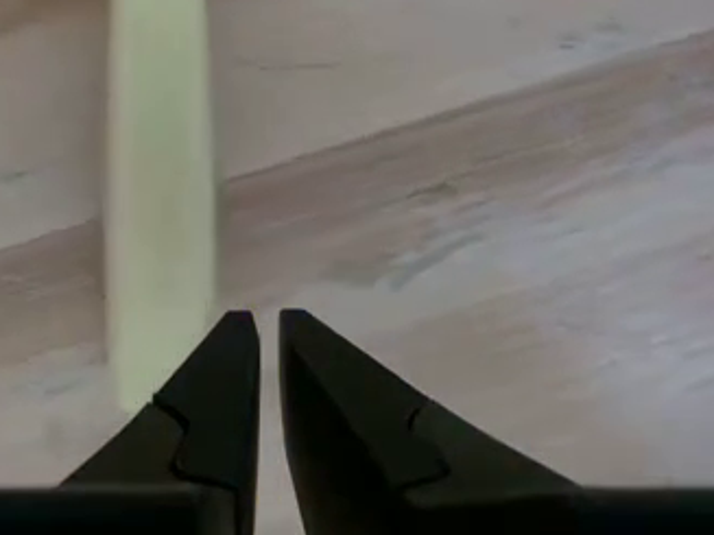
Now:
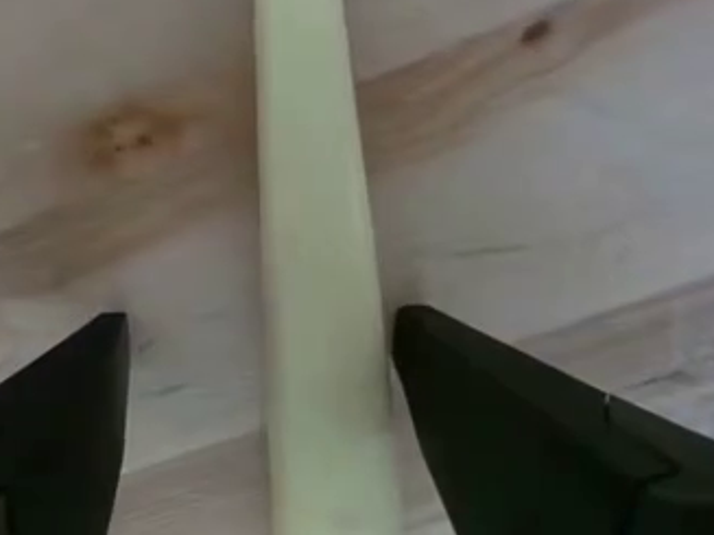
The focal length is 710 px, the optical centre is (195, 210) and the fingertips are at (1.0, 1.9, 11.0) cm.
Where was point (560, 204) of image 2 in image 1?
[355, 30]
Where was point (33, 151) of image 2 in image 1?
out of view
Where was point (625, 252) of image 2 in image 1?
[399, 78]
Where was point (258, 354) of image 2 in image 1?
[95, 147]
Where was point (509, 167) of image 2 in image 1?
out of view
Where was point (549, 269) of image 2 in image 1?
[339, 88]
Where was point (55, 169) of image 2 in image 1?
out of view
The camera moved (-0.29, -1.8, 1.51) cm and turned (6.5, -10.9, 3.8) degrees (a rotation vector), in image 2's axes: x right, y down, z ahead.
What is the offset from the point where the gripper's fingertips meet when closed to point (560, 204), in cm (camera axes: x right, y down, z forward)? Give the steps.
Same point in image 1: (355, 30)
Lens distortion: small
With the camera's turn undone = (355, 30) rotated by (-6.5, 10.9, -3.8) degrees = (489, 90)
Disparity in y = 90 - 204 = -114 px
Pixels from centre = 90 - 210 = -120 px
Depth = (focal length × move down - pixels from centre × move ahead) / disparity = (710 × (-1.8) - (-120) × 1.51) / (-114) = (-1278 - (-181.2)) / (-114) = -1096.8 / (-114) = 9.6 cm
Right of the camera = (x - centre x) × depth / focal length = (560 - 195) × 9.6 / 710 = 4.9 cm
Down from the camera = (y - centre y) × depth / focal length = (204 - 210) × 9.6 / 710 = -0.1 cm
Offset = (right, down, depth) - fingertips = (4.9, -0.1, 9.6) - (1.0, 1.9, 11.0) = (3.9, -2.0, -1.4) cm
Would closing now pinch that exact spot? no
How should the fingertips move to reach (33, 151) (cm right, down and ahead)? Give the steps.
Same point in image 1: out of view, so can't triangulate
Depth ≈ 9.4 cm
Right of the camera = (x - centre x) × depth / focal length = (33 - 195) × 9.4 / 710 = -2.1 cm
Down from the camera = (y - centre y) × depth / focal length = (151 - 210) × 9.4 / 710 = -0.8 cm
Offset = (right, down, depth) - fingertips = (-2.1, -0.8, 9.4) - (1.0, 1.9, 11.0) = (-3.1, -2.7, -1.6) cm
Would closing now pinch that exact spot? no
